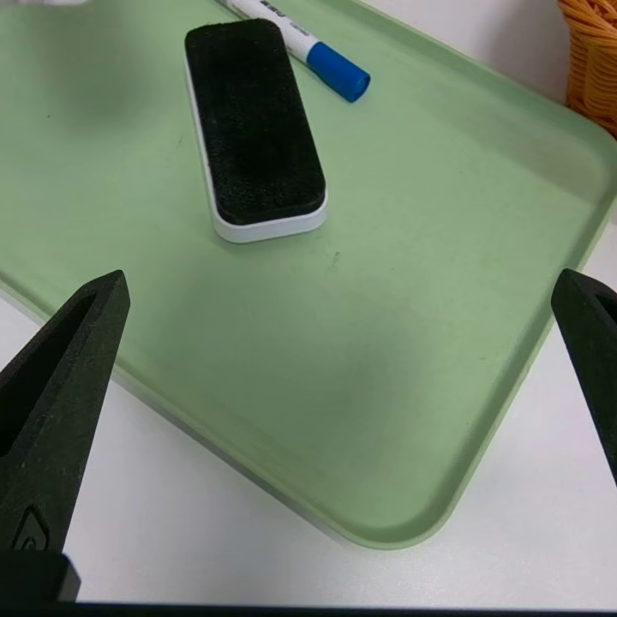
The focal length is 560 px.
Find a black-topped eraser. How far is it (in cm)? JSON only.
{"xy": [254, 120], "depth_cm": 28.3}
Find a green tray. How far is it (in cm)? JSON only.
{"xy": [423, 342], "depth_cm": 27.7}
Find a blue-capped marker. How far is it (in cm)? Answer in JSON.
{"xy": [308, 46], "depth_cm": 32.6}
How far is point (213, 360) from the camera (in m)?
0.271
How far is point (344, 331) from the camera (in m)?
0.278
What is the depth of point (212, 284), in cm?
28.5
